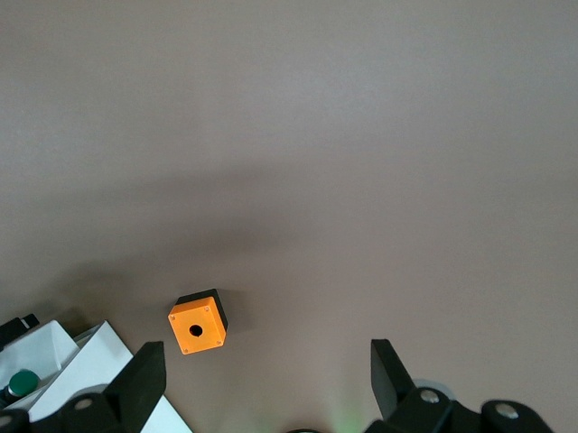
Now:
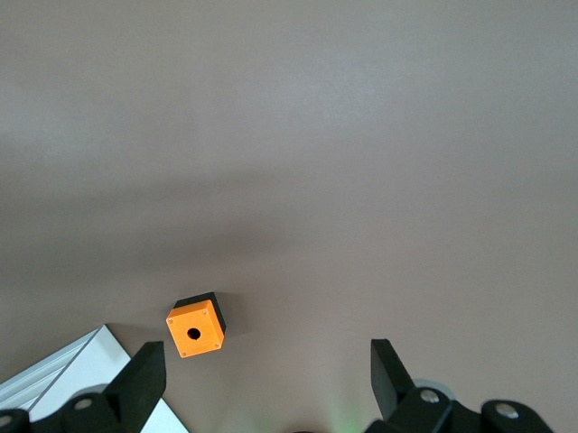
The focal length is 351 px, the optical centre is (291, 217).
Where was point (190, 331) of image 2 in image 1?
[192, 328]
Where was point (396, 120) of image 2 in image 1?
[402, 117]
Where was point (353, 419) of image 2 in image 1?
[354, 416]
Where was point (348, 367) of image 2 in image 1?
[350, 365]
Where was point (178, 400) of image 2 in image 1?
[180, 398]
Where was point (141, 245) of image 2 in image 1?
[143, 241]
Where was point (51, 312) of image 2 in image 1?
[52, 308]
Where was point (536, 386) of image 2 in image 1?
[538, 386]
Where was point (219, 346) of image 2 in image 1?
[221, 343]
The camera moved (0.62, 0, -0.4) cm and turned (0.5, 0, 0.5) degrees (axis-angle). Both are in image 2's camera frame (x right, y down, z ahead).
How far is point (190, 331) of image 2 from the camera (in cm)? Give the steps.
Match in image 1: (192, 328)
Lens distortion: small
With the camera's turn undone = (192, 328) rotated by (-0.5, 0, -0.5) degrees = (193, 332)
Disparity in x = 193 - 190 = 3 px, too small to triangulate
Estimated depth ≈ 58.3 cm
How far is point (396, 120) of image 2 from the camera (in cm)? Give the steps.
Match in image 1: (402, 117)
Lens distortion: small
With the camera's turn undone = (402, 117) rotated by (-0.5, 0, -0.5) degrees = (401, 119)
Disparity in x = 401 - 396 = 5 px, too small to triangulate
Estimated depth ≈ 55.9 cm
